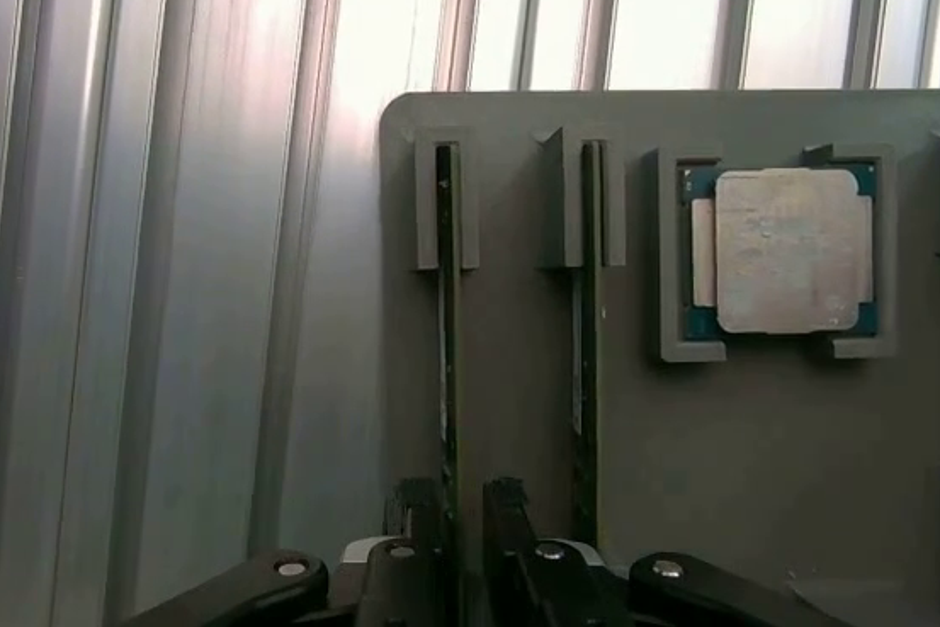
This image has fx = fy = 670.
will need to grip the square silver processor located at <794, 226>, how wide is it 4.3 cm wide.
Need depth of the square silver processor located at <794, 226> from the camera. About 17.4 cm from the camera.
